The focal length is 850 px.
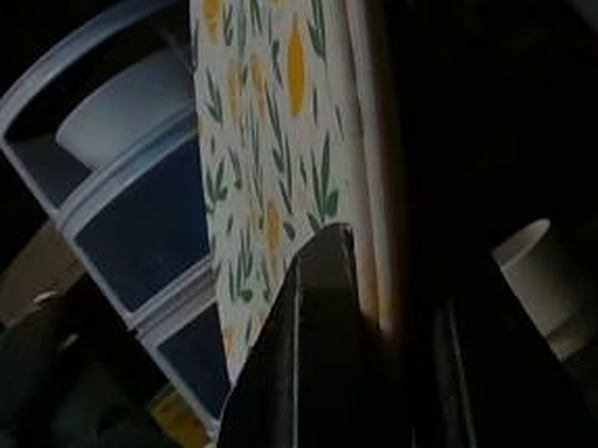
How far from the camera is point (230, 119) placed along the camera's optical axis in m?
0.216

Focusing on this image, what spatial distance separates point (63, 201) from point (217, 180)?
41.4cm

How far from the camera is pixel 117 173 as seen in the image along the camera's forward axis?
0.607m

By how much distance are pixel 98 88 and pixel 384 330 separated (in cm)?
56.8

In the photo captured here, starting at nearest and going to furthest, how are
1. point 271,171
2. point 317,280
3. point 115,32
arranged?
point 317,280 → point 271,171 → point 115,32

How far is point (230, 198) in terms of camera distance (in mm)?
224

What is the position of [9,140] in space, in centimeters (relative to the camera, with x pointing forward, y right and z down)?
(62.1, -21.4, -6.3)

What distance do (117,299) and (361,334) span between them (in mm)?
578

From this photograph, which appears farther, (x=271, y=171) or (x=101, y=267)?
(x=101, y=267)

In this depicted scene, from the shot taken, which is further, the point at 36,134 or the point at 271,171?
the point at 36,134

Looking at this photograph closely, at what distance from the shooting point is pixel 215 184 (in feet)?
0.784

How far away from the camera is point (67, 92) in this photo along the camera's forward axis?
0.614 metres

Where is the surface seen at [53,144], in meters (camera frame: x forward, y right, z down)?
(0.630, -0.184, -0.060)

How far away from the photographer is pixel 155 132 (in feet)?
1.986

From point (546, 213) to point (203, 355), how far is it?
0.937 feet

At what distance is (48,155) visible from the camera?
2.067 ft

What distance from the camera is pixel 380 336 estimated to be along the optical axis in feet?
0.264

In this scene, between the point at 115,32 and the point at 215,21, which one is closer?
the point at 215,21

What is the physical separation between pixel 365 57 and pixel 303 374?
0.031 metres

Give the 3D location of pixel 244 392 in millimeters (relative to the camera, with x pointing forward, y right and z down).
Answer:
(75, -5, 14)

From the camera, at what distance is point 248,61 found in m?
0.191

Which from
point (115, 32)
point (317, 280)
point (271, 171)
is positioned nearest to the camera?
point (317, 280)

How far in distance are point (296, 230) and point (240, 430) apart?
9.4 centimetres
